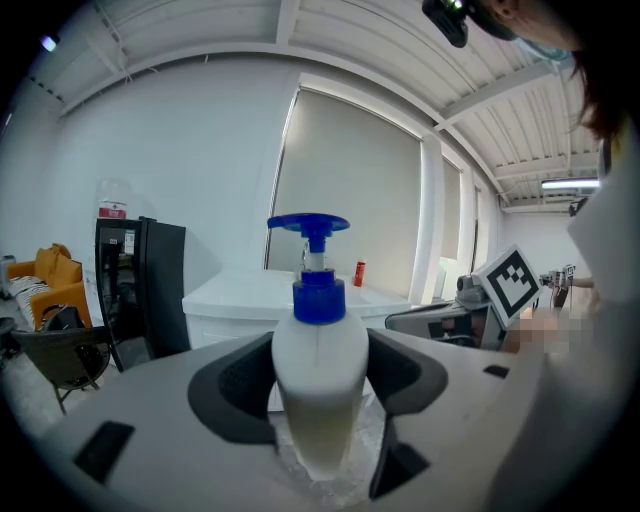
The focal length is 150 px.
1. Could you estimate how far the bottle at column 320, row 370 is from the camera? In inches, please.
Around 2.9 in.
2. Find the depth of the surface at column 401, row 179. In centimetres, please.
Its depth is about 142.3 cm.
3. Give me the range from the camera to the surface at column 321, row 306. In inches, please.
Approximately 3.5 in.
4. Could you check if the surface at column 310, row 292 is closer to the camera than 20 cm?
Yep.
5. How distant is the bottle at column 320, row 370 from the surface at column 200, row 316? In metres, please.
About 0.563 m, straight-line.
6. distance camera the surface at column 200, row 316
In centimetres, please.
Its depth is about 42.3 cm.
